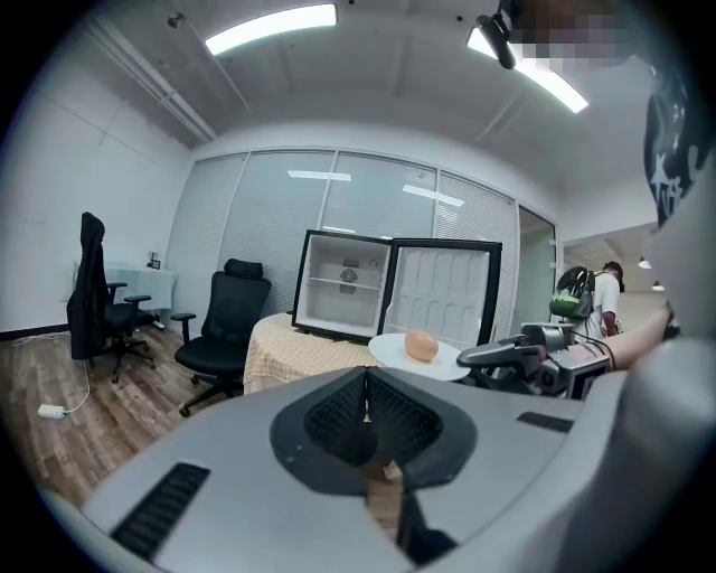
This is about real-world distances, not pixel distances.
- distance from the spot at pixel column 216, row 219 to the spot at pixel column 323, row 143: 1.48 m
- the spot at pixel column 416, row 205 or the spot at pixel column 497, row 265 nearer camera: the spot at pixel column 497, row 265
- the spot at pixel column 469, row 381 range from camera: 0.19 m
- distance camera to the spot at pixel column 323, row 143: 1.51 m
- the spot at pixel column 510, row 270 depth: 1.53 m
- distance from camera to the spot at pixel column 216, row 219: 1.50 m
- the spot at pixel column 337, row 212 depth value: 1.52 m
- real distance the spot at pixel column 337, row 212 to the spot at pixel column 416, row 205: 0.78 m
